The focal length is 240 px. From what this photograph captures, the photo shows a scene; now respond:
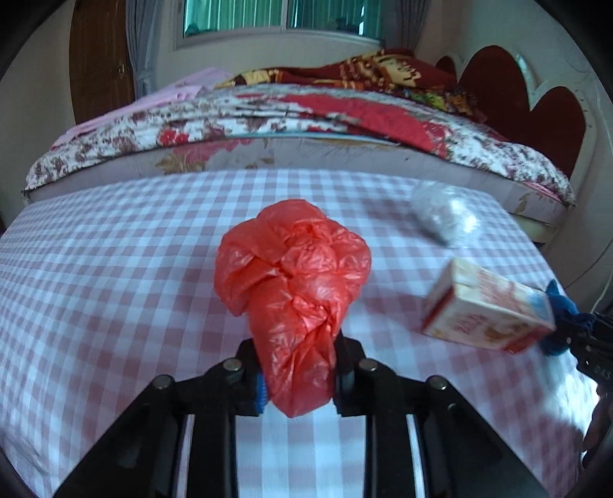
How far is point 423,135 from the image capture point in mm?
348

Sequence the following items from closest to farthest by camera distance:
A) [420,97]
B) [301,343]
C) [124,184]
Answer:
[301,343], [124,184], [420,97]

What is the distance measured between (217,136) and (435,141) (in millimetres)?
393

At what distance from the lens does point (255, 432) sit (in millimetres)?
103

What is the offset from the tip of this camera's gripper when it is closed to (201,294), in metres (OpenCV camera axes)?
(-0.075, -0.009, 0.037)

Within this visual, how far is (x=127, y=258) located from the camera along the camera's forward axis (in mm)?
188

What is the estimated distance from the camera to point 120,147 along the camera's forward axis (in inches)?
12.13

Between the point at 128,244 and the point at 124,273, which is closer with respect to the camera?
the point at 124,273

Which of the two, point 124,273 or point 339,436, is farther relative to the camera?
point 124,273

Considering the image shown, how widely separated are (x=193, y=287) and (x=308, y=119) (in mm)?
318

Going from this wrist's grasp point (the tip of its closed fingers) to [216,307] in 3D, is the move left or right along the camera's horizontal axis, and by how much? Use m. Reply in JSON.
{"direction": "left", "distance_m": 0.060}

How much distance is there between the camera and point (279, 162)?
36.8cm

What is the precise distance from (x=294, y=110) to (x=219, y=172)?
0.531 ft

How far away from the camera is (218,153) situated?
0.350m

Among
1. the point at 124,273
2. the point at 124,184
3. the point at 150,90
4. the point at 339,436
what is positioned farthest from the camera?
the point at 150,90

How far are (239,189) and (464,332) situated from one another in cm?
27.9

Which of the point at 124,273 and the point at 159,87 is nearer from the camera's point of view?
the point at 124,273

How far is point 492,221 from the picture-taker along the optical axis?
0.857ft

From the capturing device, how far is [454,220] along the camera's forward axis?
190 millimetres

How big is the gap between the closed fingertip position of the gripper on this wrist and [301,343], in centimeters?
4.8

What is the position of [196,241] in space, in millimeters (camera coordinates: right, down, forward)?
(-99, -19, 209)

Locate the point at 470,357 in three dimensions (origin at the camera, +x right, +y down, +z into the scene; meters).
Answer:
(0.129, 0.073, 0.131)

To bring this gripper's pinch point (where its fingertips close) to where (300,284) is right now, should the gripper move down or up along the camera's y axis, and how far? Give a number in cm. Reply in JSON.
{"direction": "up", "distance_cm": 2.6}

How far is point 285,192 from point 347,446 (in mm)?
259

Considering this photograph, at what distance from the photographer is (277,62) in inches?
47.19

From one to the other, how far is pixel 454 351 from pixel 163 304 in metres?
0.224

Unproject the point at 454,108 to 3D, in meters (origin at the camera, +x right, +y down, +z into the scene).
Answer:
(0.806, -0.794, 0.823)
